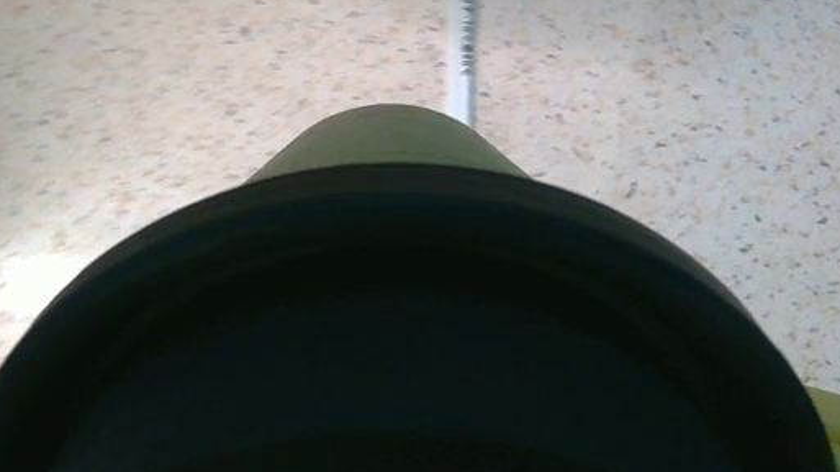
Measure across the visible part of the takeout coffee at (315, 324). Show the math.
Actual size: about 6.6 cm
Opposite edges: (31, 324), (757, 324)
Size in the image = 757 - 31 = 726 px
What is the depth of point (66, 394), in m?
0.063
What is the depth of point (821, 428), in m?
0.062
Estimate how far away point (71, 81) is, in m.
0.306
